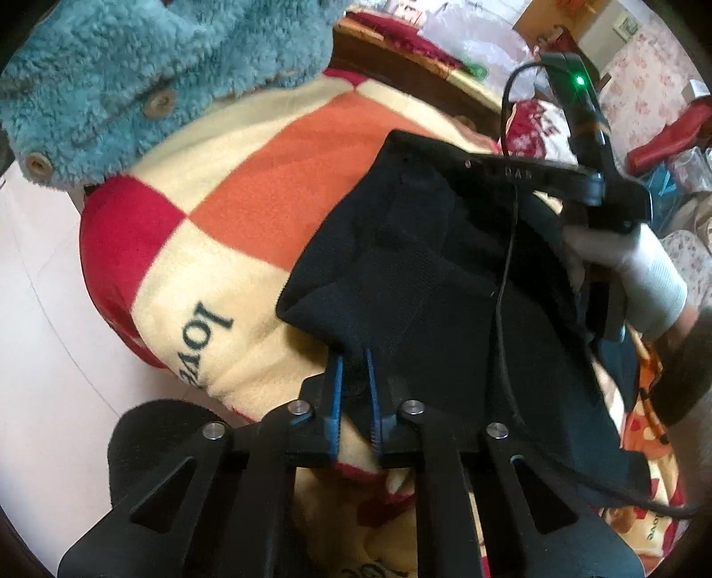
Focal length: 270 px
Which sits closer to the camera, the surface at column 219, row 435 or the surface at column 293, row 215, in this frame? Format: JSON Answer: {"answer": "surface at column 219, row 435"}
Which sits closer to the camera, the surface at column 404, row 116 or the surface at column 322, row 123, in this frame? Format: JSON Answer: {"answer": "surface at column 322, row 123"}
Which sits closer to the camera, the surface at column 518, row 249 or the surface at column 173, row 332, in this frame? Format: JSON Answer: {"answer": "surface at column 173, row 332"}
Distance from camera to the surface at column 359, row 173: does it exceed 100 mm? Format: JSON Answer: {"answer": true}
